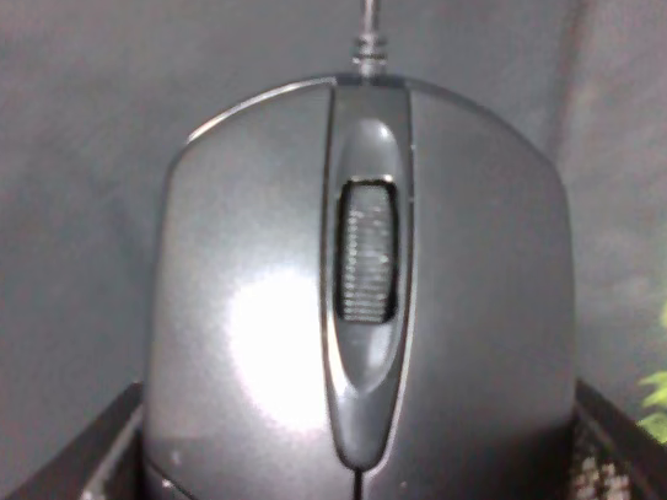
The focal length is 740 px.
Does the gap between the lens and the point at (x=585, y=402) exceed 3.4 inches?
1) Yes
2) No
1) Yes
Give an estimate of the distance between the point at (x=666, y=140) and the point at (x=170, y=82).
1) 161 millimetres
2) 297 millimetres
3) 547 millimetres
1) 161 millimetres
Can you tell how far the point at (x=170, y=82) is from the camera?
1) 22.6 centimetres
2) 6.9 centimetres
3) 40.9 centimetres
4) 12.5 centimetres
1) 22.6 centimetres
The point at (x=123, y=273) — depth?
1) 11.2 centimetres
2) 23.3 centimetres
2) 23.3 centimetres
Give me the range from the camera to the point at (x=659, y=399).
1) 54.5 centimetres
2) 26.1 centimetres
2) 26.1 centimetres
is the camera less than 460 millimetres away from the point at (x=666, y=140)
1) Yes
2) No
1) Yes
